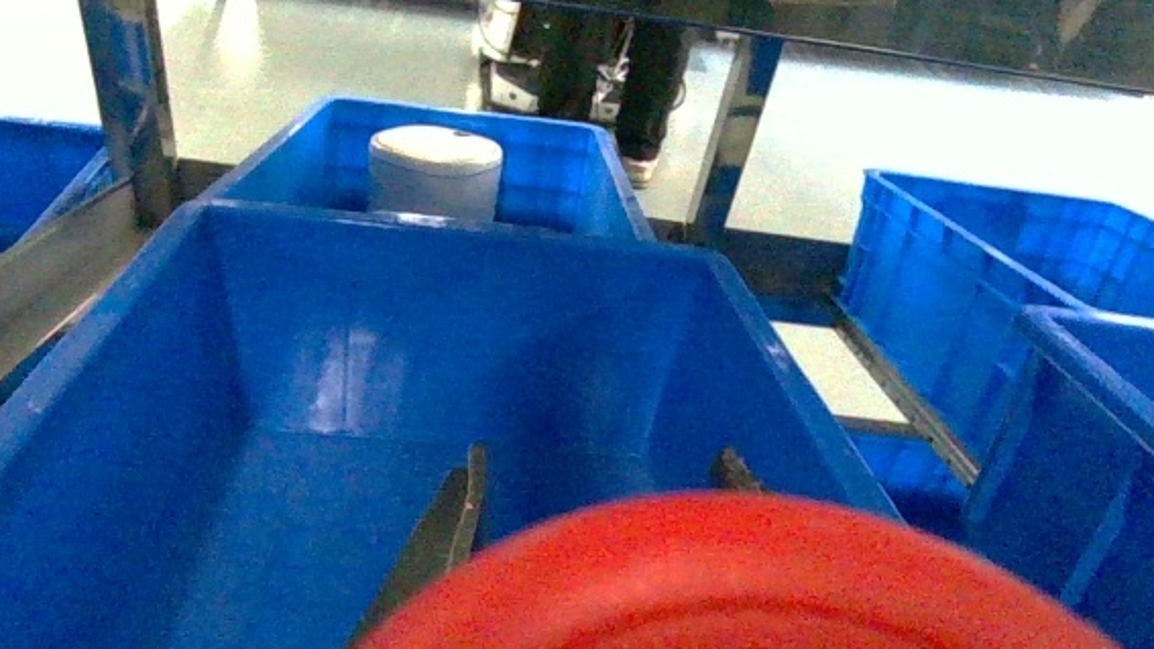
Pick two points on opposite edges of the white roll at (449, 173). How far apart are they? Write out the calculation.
Actual size ≈ 13.6 cm
Edge pixels: (369, 164), (498, 179)
Size in pixels = √((498 - 369)² + (179 - 164)²) = 130 px
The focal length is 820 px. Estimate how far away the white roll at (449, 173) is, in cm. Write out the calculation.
Distance from the camera = focal length × actual size / size in pixels = 820 × 13.6 / 130 = 85.8 cm
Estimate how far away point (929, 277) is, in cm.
80.5
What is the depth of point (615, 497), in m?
0.575
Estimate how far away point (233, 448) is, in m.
0.566
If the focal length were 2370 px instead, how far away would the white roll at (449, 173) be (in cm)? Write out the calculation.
Distance from the camera = focal length × actual size / size in pixels = 2370 × 13.6 / 130 = 247.9 cm
